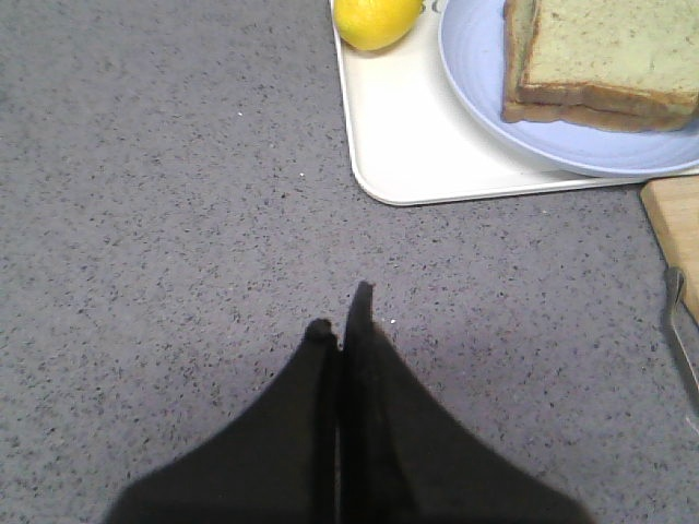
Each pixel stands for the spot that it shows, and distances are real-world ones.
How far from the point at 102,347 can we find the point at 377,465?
0.962 feet

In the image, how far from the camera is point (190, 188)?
376 millimetres

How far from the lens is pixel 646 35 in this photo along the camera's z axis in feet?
1.157

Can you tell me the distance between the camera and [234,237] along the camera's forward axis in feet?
1.173

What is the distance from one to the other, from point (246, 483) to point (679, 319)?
0.330 metres

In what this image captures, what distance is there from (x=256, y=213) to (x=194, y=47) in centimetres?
16.9

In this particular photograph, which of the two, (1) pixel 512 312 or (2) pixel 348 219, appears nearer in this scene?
(1) pixel 512 312

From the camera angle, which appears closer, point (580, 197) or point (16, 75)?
point (580, 197)

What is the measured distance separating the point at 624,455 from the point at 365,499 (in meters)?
0.269

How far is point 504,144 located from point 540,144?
0.026 metres

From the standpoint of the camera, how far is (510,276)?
34.0 cm

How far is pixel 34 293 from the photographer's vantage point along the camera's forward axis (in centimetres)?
34.1

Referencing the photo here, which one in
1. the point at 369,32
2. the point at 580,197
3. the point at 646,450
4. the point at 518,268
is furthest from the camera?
the point at 369,32

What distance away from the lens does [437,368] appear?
314 millimetres

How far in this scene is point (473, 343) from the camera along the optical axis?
320 millimetres

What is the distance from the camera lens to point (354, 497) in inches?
3.36

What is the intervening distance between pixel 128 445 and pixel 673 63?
401 mm

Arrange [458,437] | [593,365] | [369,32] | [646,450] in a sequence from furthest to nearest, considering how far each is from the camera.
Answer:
[369,32] → [593,365] → [646,450] → [458,437]

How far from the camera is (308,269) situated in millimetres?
345

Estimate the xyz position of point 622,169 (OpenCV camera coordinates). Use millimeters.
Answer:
(173, -43, 344)

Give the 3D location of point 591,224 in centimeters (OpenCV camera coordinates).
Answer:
(16.0, -0.9, 35.7)

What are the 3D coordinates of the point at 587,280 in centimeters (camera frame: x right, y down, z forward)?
(14.9, 2.7, 33.9)

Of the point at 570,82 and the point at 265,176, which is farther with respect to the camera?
the point at 265,176
